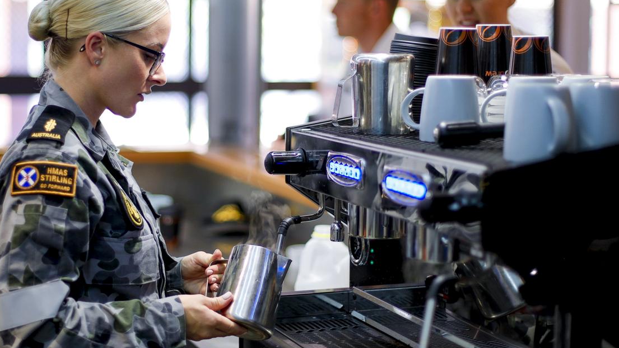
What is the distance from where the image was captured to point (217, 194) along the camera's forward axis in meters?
3.84

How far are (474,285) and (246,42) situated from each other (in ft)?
14.7

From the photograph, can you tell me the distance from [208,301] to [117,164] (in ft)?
0.91

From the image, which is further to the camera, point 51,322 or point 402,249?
point 402,249

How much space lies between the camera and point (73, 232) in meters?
1.08

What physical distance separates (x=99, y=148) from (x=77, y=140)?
57mm

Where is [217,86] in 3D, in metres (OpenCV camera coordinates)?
(-0.65, -0.62, 5.63)

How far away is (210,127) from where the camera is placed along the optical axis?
560cm

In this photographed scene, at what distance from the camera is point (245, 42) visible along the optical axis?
5.56 metres

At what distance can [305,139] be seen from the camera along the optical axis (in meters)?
1.27

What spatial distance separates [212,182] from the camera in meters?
3.85

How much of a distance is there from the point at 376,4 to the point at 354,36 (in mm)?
169

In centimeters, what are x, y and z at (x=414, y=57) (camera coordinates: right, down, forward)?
(17, -19, 134)

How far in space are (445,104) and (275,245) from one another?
363 millimetres

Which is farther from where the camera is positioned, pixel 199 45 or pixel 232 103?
pixel 199 45

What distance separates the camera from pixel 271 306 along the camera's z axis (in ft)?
3.87

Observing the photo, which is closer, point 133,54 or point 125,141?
point 133,54

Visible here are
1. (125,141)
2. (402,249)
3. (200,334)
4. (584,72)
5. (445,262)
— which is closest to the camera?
(445,262)

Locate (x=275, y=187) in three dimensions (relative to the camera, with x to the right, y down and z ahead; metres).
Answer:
(-0.12, 0.05, 2.98)

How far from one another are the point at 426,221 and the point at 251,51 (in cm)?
478

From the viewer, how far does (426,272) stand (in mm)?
1437

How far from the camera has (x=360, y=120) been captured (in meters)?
1.23

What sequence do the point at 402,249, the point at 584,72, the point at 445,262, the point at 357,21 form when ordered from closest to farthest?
1. the point at 445,262
2. the point at 402,249
3. the point at 357,21
4. the point at 584,72
